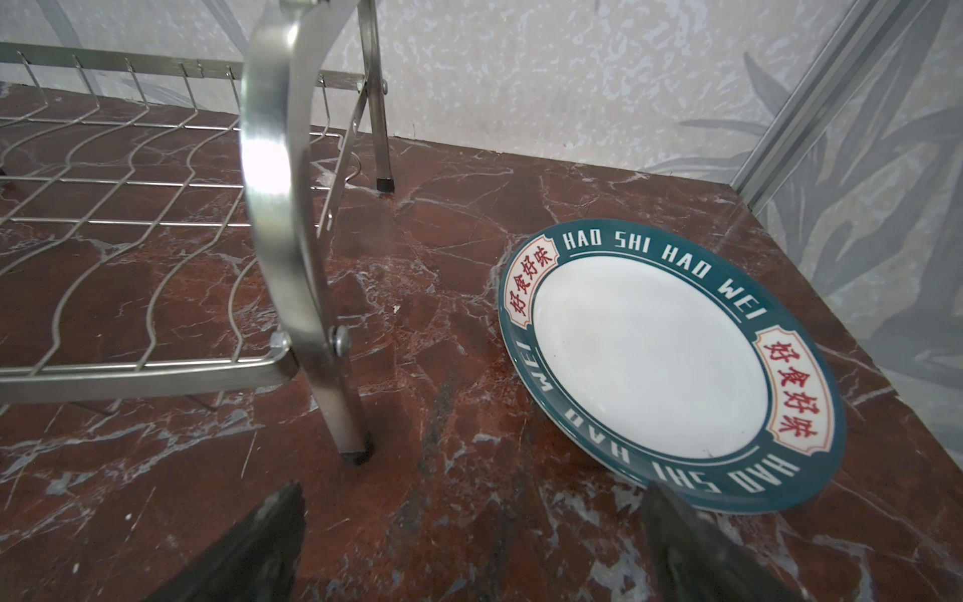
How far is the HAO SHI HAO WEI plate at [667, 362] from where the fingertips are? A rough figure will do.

About 0.18 meters

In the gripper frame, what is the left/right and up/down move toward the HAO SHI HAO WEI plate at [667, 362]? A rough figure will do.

0.13 meters right; 0.04 meters down

